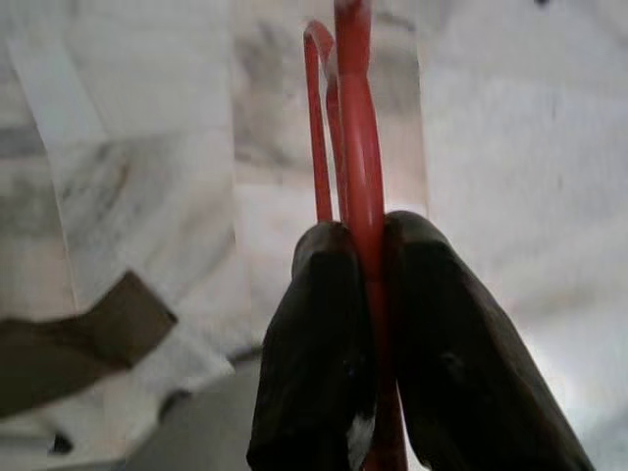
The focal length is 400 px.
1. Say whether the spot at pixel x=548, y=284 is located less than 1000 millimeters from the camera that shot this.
yes
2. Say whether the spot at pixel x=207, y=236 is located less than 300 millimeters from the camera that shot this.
no
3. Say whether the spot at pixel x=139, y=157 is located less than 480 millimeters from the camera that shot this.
no
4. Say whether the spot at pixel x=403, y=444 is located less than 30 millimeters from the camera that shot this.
no
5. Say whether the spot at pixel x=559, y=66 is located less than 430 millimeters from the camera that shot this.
no
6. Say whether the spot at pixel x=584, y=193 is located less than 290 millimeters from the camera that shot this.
no
